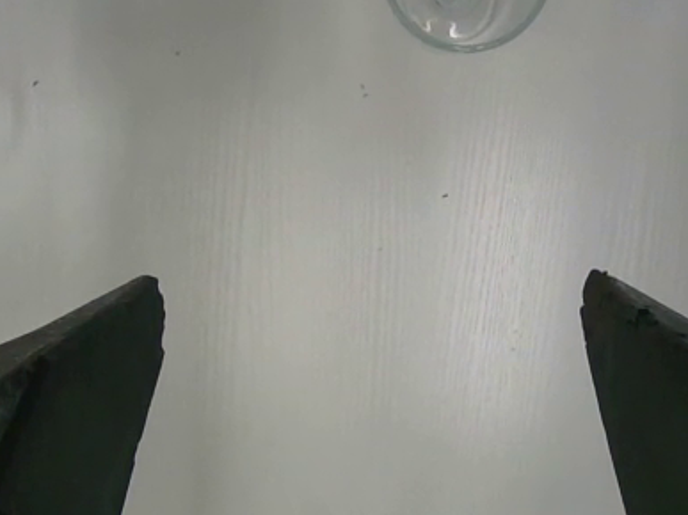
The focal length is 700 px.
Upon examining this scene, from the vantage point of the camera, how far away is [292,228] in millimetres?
407

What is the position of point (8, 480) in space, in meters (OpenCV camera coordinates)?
(-0.042, 0.028, 0.092)

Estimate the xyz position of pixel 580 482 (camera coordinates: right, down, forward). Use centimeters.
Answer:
(14.7, 13.9, 43.3)

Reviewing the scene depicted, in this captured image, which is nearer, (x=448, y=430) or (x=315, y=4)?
(x=315, y=4)

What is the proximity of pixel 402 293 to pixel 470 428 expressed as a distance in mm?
95

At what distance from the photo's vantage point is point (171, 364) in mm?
435

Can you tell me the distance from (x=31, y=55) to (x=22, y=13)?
0.077ft

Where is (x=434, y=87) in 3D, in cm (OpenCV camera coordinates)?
(5.1, -9.5, 38.0)

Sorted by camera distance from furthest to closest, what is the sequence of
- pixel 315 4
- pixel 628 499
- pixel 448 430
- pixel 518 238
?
pixel 448 430
pixel 518 238
pixel 315 4
pixel 628 499

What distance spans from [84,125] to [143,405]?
0.989 ft

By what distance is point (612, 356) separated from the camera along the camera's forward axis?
129 mm

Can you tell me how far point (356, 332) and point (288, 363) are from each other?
4.5cm

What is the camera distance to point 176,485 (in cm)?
45.6

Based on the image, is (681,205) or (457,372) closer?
(681,205)

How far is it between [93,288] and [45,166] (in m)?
0.08

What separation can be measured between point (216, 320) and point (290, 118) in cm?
12.9

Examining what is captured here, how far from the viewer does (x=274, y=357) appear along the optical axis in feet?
1.41

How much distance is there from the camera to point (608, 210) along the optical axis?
1.276 feet

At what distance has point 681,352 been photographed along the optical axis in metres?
0.10

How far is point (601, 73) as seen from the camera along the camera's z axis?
0.37 meters

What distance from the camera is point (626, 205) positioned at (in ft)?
1.27

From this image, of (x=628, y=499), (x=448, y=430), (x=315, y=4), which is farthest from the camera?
(x=448, y=430)

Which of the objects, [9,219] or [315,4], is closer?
[315,4]
